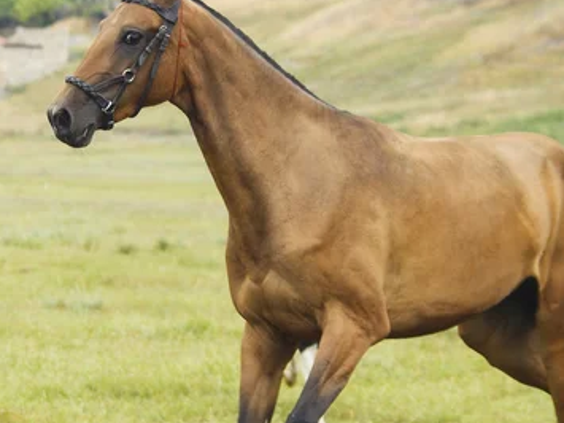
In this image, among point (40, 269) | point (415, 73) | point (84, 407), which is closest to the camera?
point (84, 407)

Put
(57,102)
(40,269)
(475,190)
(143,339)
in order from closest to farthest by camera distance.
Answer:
(57,102)
(475,190)
(143,339)
(40,269)

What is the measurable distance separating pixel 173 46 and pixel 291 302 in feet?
4.08

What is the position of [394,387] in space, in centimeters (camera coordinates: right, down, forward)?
(85, 133, 1076)

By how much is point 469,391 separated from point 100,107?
5.41 m

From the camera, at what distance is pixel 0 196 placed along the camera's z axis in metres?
28.8

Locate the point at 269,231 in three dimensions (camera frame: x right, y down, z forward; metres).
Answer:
(-0.06, 0.09, 6.26)

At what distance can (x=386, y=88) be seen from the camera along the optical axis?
7067 centimetres

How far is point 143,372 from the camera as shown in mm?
10502

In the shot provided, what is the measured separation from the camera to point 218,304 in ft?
47.8

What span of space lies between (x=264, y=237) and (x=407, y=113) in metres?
51.9

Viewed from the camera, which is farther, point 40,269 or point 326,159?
point 40,269

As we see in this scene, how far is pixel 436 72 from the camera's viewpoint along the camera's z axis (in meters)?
72.3

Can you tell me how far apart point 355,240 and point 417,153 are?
800mm

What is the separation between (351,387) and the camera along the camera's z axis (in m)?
10.7

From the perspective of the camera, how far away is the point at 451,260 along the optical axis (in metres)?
6.84

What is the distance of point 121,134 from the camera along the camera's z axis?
5703 centimetres

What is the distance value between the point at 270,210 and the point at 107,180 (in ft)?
96.4

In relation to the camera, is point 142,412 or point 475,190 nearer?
point 475,190

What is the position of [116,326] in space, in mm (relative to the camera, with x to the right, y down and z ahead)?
(-1498, 1045, 12770)

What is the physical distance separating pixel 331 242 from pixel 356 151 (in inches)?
22.1

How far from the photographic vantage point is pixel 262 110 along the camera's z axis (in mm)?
6447

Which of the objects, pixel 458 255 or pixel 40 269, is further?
pixel 40 269
